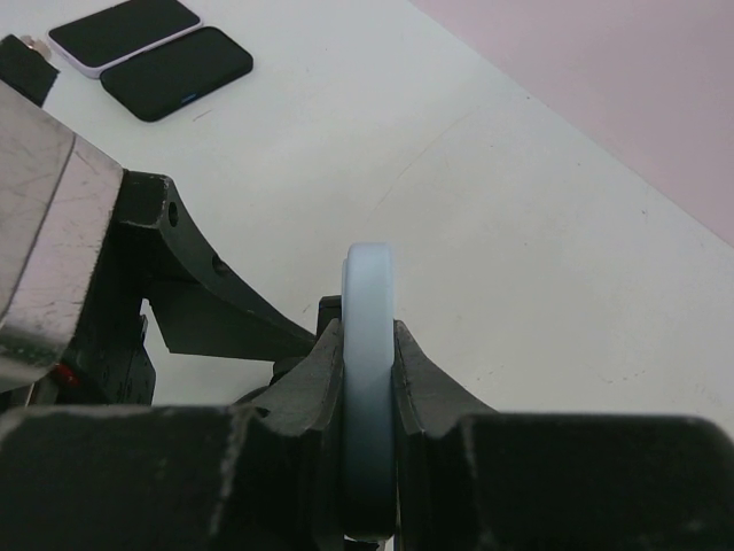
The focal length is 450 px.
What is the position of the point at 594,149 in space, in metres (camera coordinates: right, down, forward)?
(0.304, -0.176, 0.608)

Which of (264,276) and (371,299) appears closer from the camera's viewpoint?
(371,299)

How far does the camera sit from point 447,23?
0.65 m

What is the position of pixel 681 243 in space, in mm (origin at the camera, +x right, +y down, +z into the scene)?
(392, -44, 562)

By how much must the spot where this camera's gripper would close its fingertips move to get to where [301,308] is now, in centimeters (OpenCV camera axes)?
(-6.2, 0.9, 24.7)

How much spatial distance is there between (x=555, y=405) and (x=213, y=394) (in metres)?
0.30

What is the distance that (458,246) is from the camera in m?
0.47

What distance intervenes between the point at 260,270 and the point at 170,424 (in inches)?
14.95

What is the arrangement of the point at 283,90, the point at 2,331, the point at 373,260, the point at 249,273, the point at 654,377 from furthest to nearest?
1. the point at 283,90
2. the point at 654,377
3. the point at 249,273
4. the point at 373,260
5. the point at 2,331

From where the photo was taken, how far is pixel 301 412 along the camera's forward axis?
76 mm

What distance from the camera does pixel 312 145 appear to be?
488mm

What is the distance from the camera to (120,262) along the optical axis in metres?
0.14

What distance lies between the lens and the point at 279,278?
404 mm

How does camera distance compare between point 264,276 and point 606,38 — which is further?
point 606,38

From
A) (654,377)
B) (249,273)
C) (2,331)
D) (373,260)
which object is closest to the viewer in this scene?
(2,331)

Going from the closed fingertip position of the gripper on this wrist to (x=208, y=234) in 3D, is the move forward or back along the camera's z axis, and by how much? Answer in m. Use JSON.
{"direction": "forward", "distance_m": 0.257}

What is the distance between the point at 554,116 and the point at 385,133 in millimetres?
264

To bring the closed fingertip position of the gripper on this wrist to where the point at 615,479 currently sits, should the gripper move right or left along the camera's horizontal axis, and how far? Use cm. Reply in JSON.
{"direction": "right", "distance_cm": 1.8}

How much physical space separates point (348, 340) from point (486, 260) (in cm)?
38.5

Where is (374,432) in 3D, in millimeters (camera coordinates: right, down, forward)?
(1, 35, 101)

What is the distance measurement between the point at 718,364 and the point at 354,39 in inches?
23.02

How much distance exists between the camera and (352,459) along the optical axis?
0.10 m

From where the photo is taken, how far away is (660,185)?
0.60 m

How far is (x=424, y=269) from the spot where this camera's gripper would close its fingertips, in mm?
305

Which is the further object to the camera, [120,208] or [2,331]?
[120,208]

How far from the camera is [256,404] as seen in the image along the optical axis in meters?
0.08

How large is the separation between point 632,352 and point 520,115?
337 millimetres
